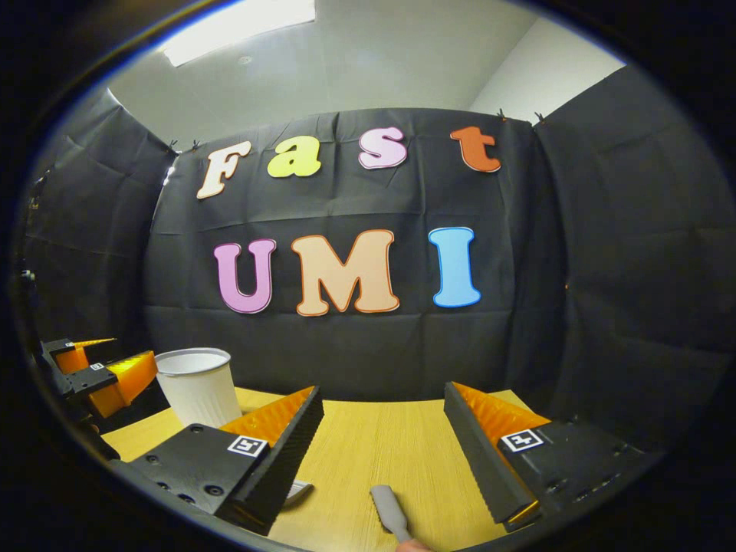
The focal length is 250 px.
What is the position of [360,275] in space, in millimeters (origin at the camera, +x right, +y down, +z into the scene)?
(-15, -1, 509)

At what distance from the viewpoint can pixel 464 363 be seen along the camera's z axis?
49.6 centimetres

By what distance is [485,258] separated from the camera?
50.3cm

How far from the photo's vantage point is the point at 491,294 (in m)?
0.491

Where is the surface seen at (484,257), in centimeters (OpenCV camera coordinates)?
(25.8, -4.9, 50.3)

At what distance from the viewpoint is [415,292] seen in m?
0.507

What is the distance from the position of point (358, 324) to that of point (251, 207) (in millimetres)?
408

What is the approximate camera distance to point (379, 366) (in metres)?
0.510

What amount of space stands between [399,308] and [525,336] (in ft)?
1.086

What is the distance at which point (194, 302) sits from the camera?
533 mm

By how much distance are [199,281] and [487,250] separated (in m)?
0.714

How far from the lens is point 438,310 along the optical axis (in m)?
0.503

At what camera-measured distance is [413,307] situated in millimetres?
507

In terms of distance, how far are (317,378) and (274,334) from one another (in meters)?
0.151
